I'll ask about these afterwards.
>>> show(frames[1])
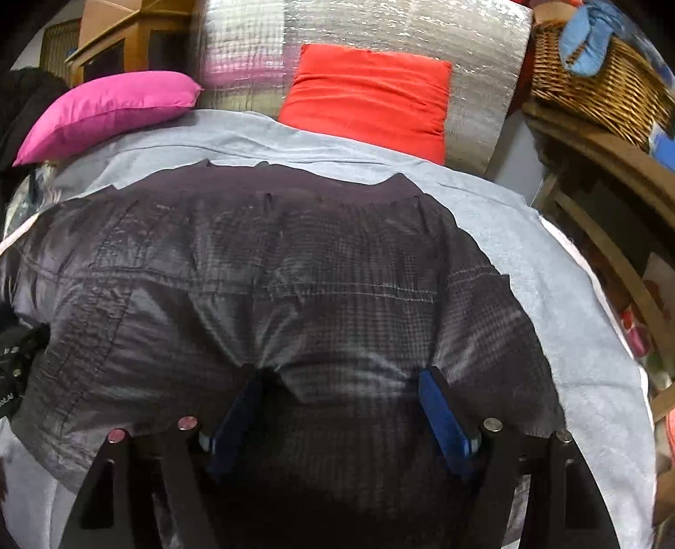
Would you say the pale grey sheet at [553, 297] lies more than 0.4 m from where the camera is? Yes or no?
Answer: No.
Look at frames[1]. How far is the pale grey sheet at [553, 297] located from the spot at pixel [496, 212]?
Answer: Measured point to point, the pale grey sheet at [553, 297] and the spot at pixel [496, 212] are 0.193 m apart.
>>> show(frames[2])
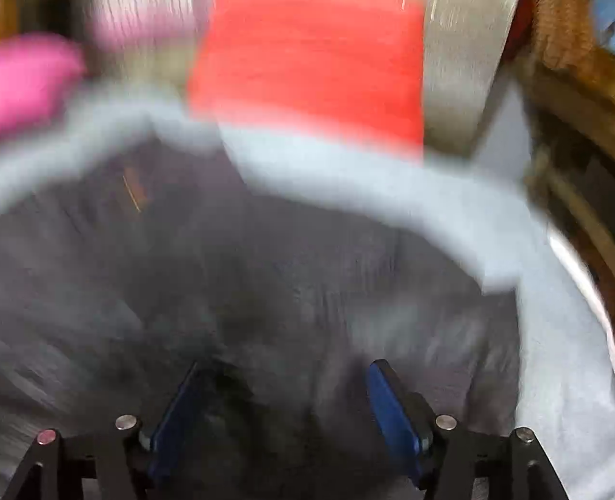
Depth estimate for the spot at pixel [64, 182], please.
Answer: Seen from the camera, the spot at pixel [64, 182] lies at a depth of 0.192 m.
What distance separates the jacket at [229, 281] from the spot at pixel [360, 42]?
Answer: The straight-line distance between the jacket at [229, 281] and the spot at pixel [360, 42] is 0.490 m.
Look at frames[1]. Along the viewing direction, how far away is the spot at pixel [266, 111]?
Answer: The estimated depth of the spot at pixel [266, 111] from the camera is 0.739 m.
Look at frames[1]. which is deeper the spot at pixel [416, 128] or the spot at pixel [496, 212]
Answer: Of the spot at pixel [416, 128] and the spot at pixel [496, 212], the camera is farther from the spot at pixel [416, 128].
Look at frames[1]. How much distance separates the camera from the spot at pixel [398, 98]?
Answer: The depth of the spot at pixel [398, 98] is 0.539 m.
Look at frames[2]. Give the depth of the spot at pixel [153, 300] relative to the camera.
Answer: The camera is separated from the spot at pixel [153, 300] by 0.132 m.
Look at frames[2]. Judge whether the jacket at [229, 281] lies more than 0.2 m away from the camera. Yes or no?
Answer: No.
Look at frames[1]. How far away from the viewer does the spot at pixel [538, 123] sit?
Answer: The picture puts the spot at pixel [538, 123] at a depth of 0.478 m.
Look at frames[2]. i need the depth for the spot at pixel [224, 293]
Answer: The estimated depth of the spot at pixel [224, 293] from the camera is 0.141 m.
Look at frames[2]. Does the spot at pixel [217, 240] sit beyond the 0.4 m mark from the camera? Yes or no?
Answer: No.
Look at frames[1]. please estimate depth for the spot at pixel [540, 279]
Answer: The distance between the lens and the spot at pixel [540, 279] is 0.268 m.
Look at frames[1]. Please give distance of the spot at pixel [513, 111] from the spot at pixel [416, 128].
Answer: The straight-line distance between the spot at pixel [513, 111] and the spot at pixel [416, 128] is 0.405 m.
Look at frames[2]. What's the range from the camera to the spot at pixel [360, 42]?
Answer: The picture puts the spot at pixel [360, 42] at a depth of 0.421 m.
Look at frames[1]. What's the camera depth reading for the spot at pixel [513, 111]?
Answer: From the lens, the spot at pixel [513, 111] is about 0.590 m away.
